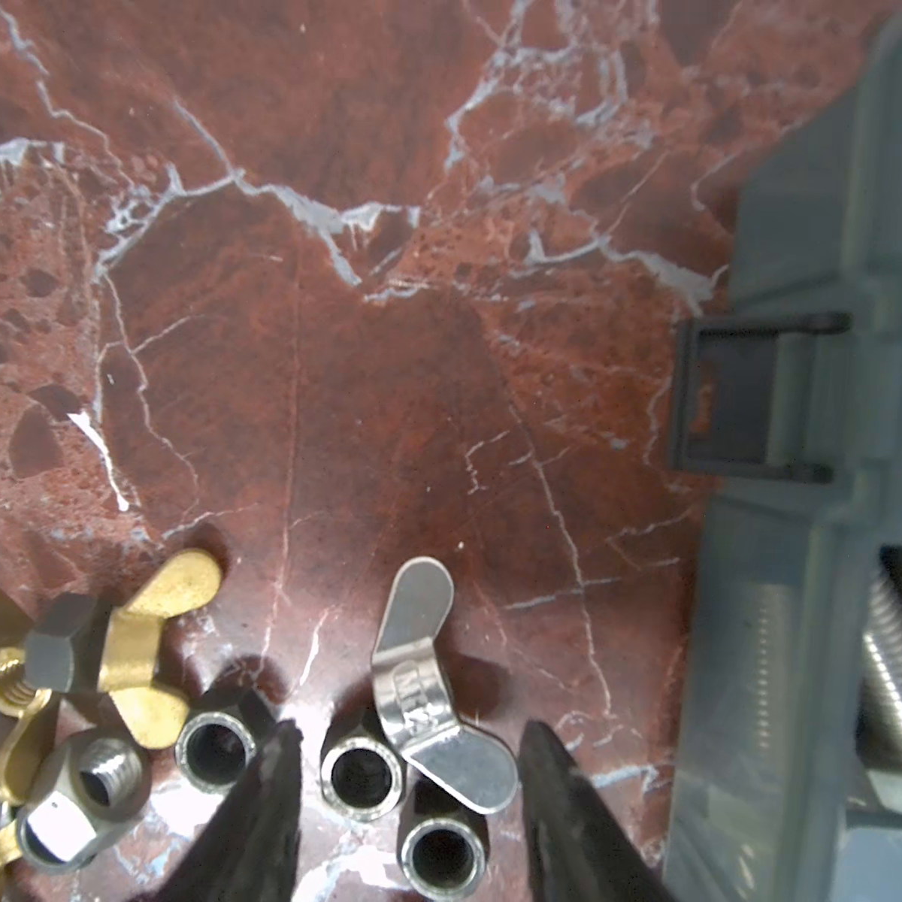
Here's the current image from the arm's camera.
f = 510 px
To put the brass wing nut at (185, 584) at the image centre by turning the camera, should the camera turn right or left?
left
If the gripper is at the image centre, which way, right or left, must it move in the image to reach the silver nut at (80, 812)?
left
